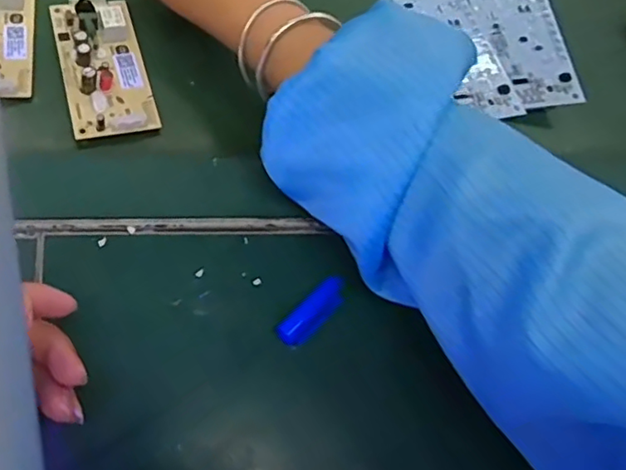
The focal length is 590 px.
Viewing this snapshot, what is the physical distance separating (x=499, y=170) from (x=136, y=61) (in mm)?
234

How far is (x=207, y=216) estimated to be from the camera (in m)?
0.350

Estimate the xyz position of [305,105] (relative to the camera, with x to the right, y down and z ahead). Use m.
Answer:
(-0.005, -0.068, 0.306)

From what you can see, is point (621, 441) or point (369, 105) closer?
point (621, 441)

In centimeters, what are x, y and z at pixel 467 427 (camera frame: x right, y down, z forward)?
(8.4, 10.9, 39.6)

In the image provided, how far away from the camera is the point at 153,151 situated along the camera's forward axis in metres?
0.355

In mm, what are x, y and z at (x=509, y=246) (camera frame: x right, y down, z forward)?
(82, 2, 286)

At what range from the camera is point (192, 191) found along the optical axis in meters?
0.352

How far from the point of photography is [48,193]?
1.049 feet

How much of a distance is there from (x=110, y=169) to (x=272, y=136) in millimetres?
103

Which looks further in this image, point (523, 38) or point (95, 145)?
point (523, 38)

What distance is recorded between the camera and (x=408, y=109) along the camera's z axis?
295mm

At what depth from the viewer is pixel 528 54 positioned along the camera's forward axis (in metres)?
0.460

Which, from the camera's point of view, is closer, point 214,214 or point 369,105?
point 369,105

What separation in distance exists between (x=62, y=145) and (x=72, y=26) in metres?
0.099

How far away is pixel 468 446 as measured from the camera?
1.303 feet

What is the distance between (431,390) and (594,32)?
33.0 centimetres

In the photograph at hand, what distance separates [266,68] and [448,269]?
14.9 centimetres

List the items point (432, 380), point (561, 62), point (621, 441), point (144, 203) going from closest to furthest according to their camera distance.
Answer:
point (621, 441)
point (144, 203)
point (432, 380)
point (561, 62)

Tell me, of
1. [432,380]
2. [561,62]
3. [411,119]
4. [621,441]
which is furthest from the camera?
[561,62]

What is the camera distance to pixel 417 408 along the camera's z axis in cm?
40.3

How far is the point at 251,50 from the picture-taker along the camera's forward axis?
0.343 meters

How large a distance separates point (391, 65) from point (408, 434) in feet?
0.758
